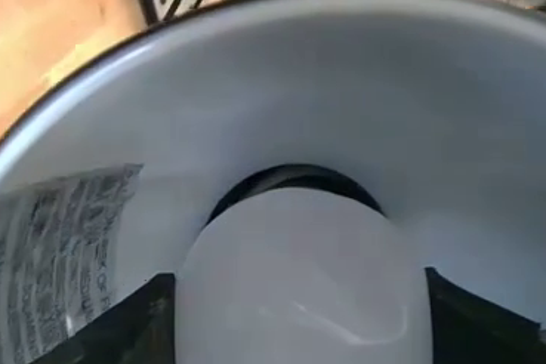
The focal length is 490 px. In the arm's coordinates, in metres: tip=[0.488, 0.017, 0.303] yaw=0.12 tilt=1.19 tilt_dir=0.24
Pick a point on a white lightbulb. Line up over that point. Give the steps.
White lightbulb: pixel (302, 318)
Where the gripper would land: left of the image
Offset right in the image ≈ -0.015 m (as if seen from straight overhead; perspective puts the point's pixel right of the landing spot)
Offset up in the image ≈ 0.003 m
Image right, in the arm's axes = (cos(yaw), sin(yaw)) = (cos(0.12), sin(0.12)) = (0.993, 0.120)
Image up, in the arm's axes = (-sin(yaw), cos(yaw)) = (-0.120, 0.993)
Move = offset right * image right + offset up * image up = -0.015 * (0.993, 0.120) + 0.003 * (-0.120, 0.993) = (-0.015, 0.001) m
Target = tip + move = (0.488, 0.017) + (-0.015, 0.001) = (0.473, 0.018) m
Distance to move = sqrt((-0.015)^2 + 0.001^2) = 0.015 m
Lined up already (within 0.02 m)? 0.015 < 0.02, so yes
